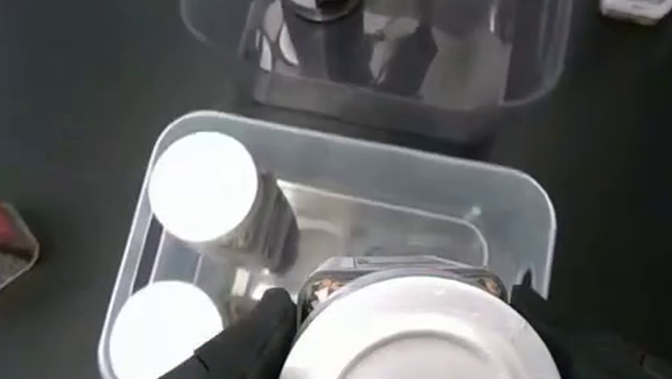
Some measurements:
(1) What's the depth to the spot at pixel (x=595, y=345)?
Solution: The spot at pixel (x=595, y=345) has a depth from the camera of 73 millimeters.
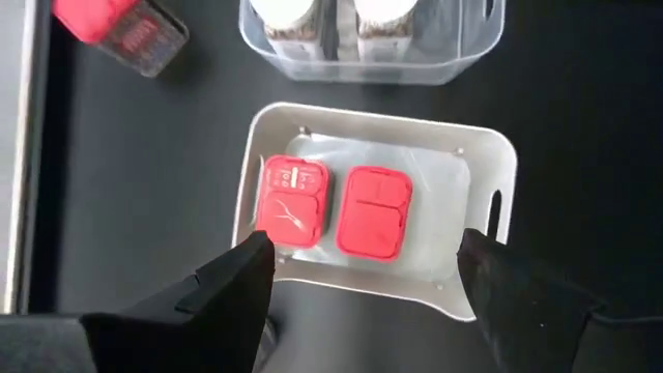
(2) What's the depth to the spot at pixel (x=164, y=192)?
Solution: The spot at pixel (x=164, y=192) has a depth from the camera of 342 millimeters.
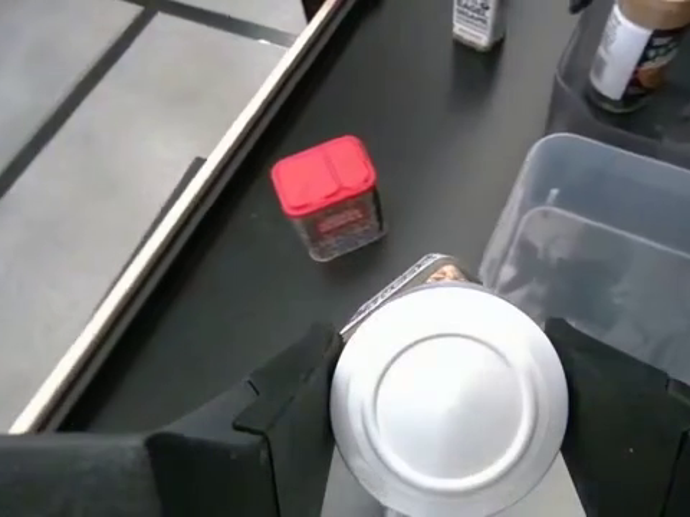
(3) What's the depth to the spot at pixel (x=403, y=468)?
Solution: The spot at pixel (x=403, y=468) has a depth from the camera of 82 millimeters.
